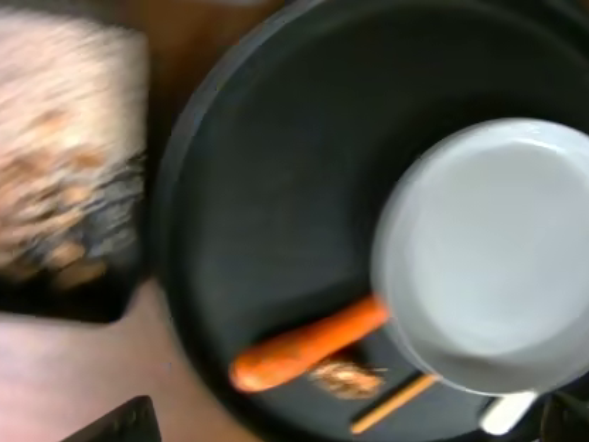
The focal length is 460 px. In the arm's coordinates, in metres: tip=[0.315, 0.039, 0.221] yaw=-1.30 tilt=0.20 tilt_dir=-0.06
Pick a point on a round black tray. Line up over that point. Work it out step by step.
Round black tray: pixel (357, 78)
Spot straight below the gripper: (330, 216)
Gap right in the image ≈ 0.018 m
Gap up in the image ≈ 0.090 m
Image right, in the arm's axes = (cos(yaw), sin(yaw)) = (cos(-1.30), sin(-1.30)) = (0.267, -0.964)
Image up, in the arm's axes = (-sin(yaw), cos(yaw)) = (0.964, 0.267)
Move = gap right × image right + gap up × image up = 0.018 × (0.267, -0.964) + 0.090 × (0.964, 0.267) = (0.092, 0.007) m
Target = tip + move = (0.315, 0.039) + (0.092, 0.007) = (0.407, 0.046) m
Distance to move = √(0.092² + 0.007²) = 0.092 m
Lined up before moving (within 0.02 m)? 0.092 ≥ 0.02, so no
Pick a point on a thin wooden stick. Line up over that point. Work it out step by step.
Thin wooden stick: pixel (419, 384)
Spot straight below the gripper: (330, 216)
Gap right in the image ≈ 0.067 m
Gap up in the image ≈ -0.132 m
Image right, in the arm's axes = (cos(yaw), sin(yaw)) = (cos(-1.30), sin(-1.30)) = (0.267, -0.964)
Image up, in the arm's axes = (-sin(yaw), cos(yaw)) = (0.964, 0.267)
Move = gap right × image right + gap up × image up = 0.067 × (0.267, -0.964) + (-0.132) × (0.964, 0.267) = (-0.109, -0.100) m
Target = tip + move = (0.315, 0.039) + (-0.109, -0.100) = (0.206, -0.061) m
Distance to move = √((-0.109)² + (-0.100)²) = 0.148 m
Lined up before moving (within 0.02 m)? 0.148 ≥ 0.02, so no
